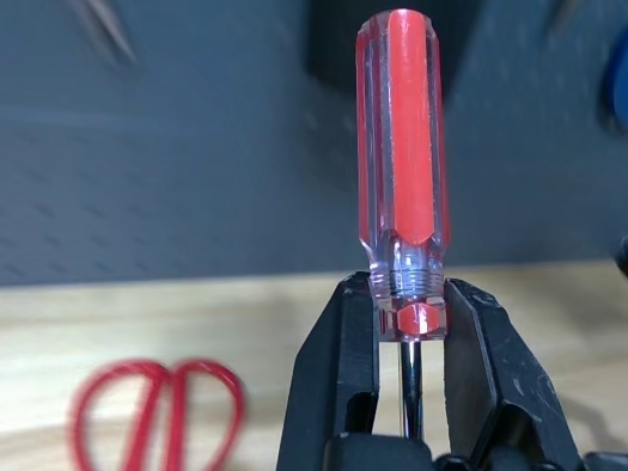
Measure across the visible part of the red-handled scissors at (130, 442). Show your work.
Real size ≈ 8.4 cm
Opposite edges: (72, 442), (232, 442)
Size in the image = 232 - 72 = 160 px
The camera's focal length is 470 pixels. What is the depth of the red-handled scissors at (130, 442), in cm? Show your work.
Distance from the camera = focal length × real size / size in the image = 470 × 8.4 / 160 = 24.7 cm
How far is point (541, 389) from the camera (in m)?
0.085
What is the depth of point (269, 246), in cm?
34.0
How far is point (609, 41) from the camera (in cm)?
31.4
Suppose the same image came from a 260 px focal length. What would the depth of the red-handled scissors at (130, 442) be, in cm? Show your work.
Distance from the camera = focal length × real size / size in the image = 260 × 8.4 / 160 = 13.7 cm
